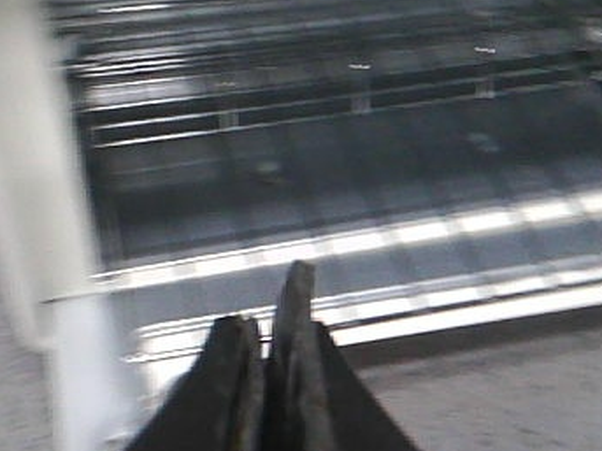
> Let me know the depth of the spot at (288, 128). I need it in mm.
roughly 390 mm
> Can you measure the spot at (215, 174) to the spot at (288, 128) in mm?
roughly 46 mm
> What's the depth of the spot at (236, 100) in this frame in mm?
roughly 400 mm
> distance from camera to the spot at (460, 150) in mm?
roughly 390 mm
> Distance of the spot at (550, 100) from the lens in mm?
roughly 423 mm
